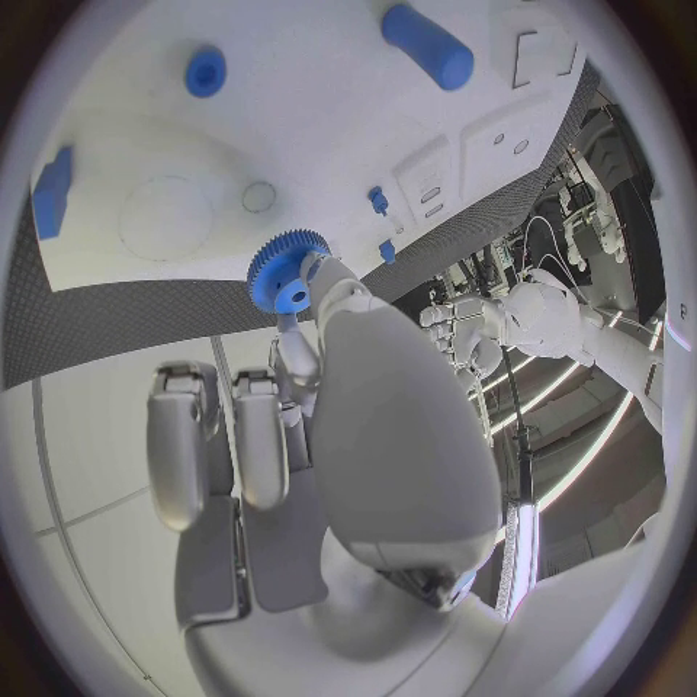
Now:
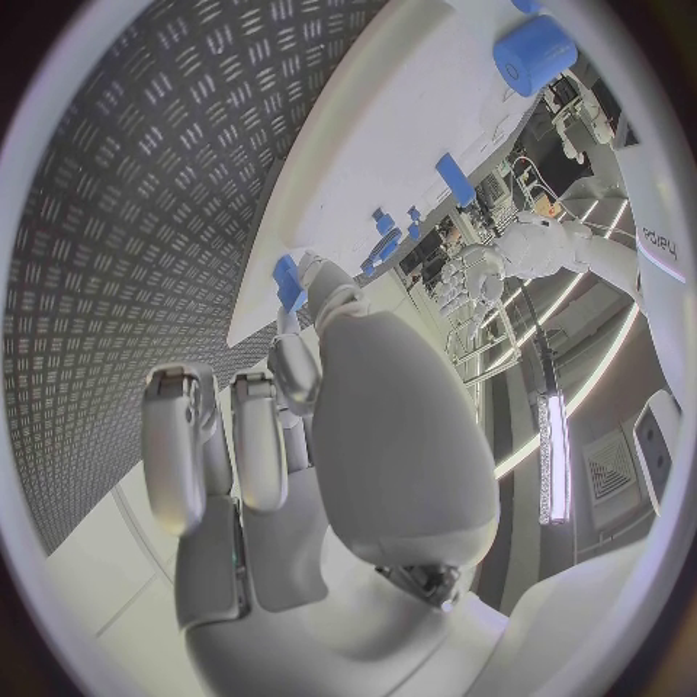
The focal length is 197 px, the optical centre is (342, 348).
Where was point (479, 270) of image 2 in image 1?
[473, 328]
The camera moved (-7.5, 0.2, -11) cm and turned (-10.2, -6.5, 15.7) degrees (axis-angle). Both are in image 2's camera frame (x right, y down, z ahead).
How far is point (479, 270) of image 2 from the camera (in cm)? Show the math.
Match in image 1: (473, 328)
Lens distortion: too large to triangulate
Estimated depth ≈ 33.0 cm
